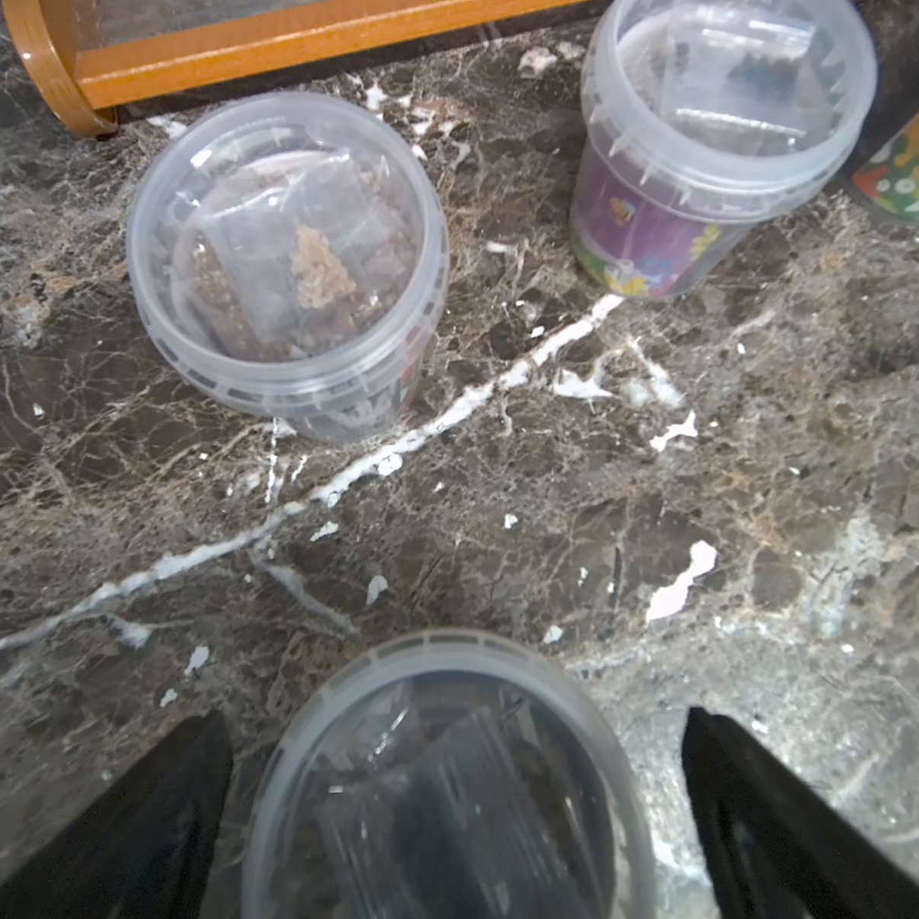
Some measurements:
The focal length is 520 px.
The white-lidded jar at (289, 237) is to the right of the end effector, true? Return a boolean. False
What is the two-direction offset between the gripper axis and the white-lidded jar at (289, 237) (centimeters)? 3.8 left, then 7.5 up
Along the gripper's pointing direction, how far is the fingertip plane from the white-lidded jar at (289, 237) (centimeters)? 6.2
